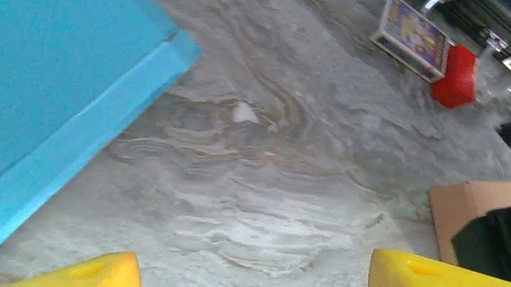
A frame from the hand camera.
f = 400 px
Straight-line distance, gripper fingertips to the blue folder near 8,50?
211 millimeters.

